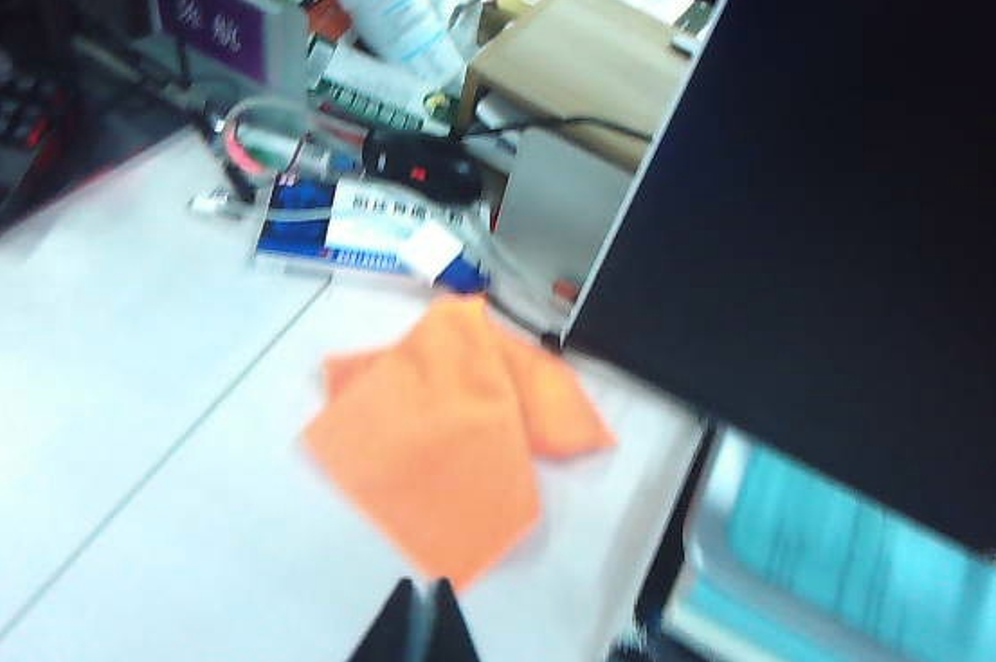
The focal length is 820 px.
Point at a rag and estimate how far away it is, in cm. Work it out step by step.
Pixel: (451, 445)
Edges: (361, 513), (533, 341)
Apparent span = √((533 - 361)² + (513 - 341)²) = 243 px
Real span ≈ 18.7 cm
Distance = focal length · real span / apparent span = 820 · 18.7 / 243 = 63.1 cm
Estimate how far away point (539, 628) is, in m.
0.550
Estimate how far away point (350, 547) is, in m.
0.558
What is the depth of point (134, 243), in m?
0.675
